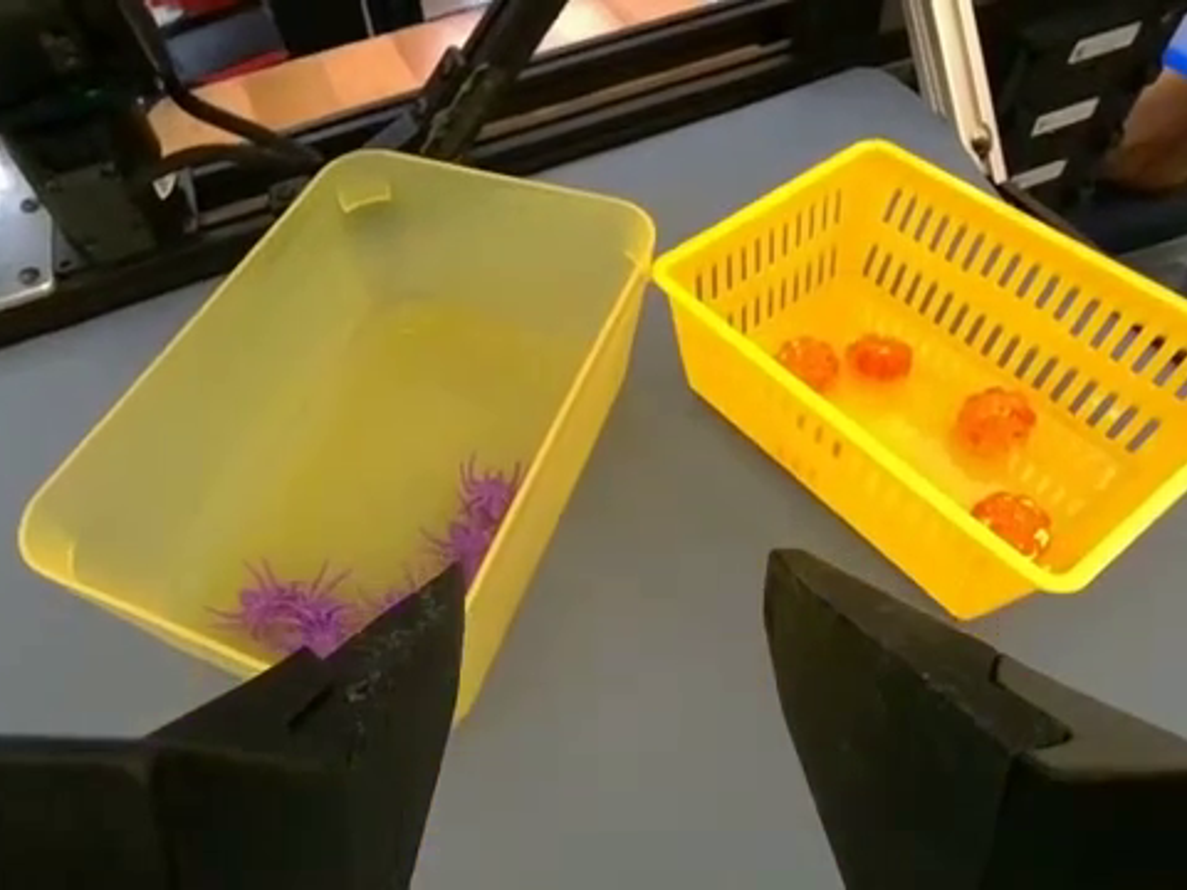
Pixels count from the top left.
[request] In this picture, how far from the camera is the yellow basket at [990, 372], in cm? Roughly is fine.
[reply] About 29 cm.
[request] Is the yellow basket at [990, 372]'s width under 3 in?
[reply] No.
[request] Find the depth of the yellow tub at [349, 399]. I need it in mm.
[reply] About 312 mm.
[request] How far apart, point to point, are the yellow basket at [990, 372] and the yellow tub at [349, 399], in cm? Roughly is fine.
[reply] About 24 cm.
